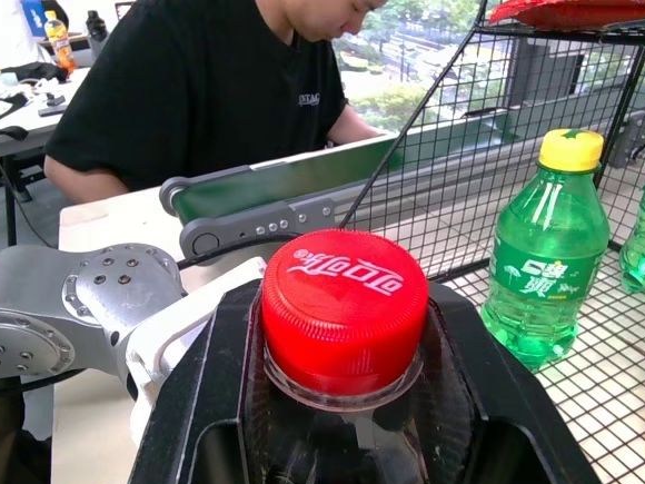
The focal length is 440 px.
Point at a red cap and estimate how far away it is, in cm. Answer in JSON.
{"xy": [344, 308], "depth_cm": 7.0}
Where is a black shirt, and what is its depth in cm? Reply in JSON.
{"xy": [205, 77], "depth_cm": 67.9}
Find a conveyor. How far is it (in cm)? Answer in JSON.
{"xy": [284, 199], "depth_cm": 42.9}
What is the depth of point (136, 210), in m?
0.59
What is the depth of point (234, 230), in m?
0.38
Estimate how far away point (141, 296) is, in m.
0.22
